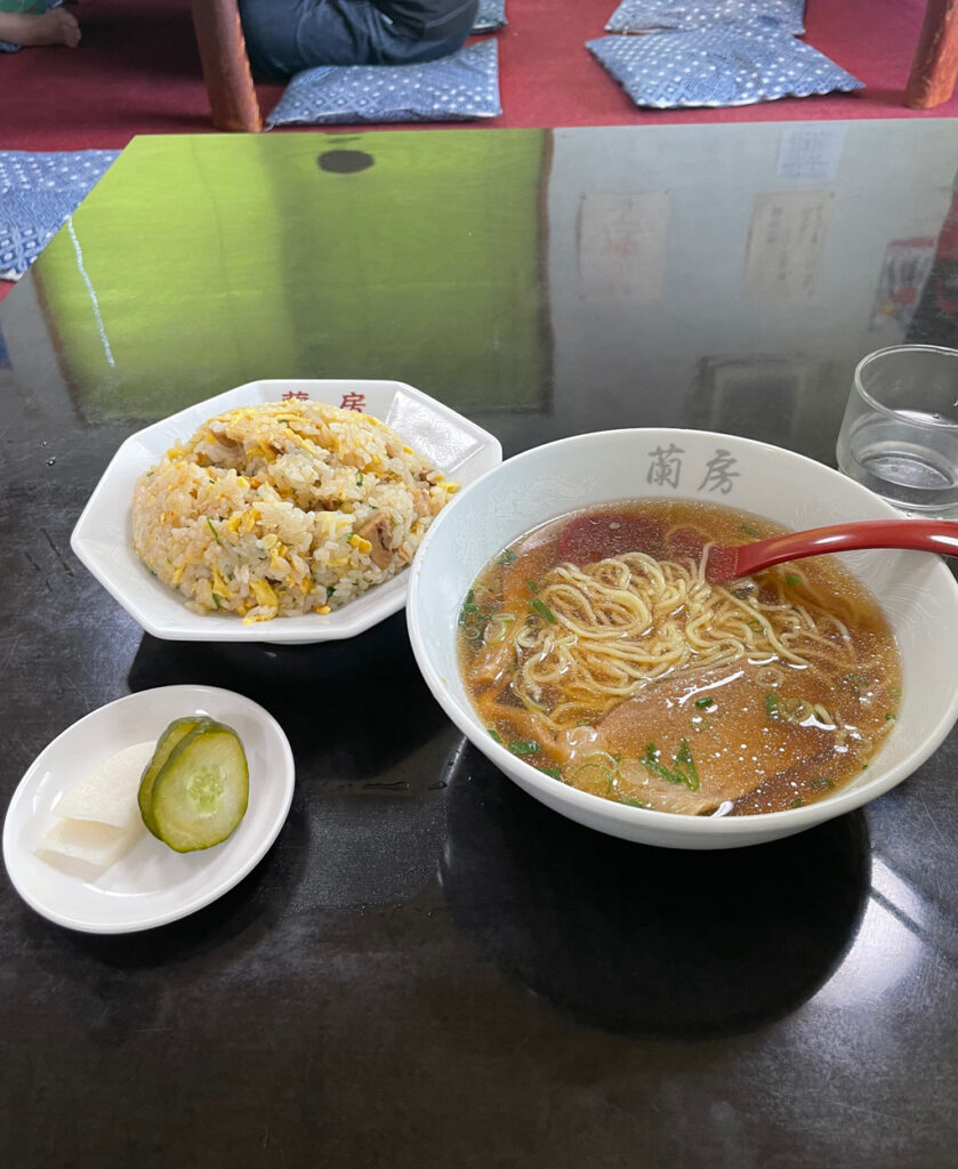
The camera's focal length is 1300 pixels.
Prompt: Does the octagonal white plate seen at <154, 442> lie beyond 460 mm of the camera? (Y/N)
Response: Y

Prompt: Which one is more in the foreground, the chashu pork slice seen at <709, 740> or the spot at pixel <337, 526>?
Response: The chashu pork slice seen at <709, 740>

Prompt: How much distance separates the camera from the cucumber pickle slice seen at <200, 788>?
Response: 466 mm

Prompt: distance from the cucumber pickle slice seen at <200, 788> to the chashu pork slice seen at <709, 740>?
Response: 184 mm

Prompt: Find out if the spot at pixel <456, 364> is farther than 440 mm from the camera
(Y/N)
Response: Y

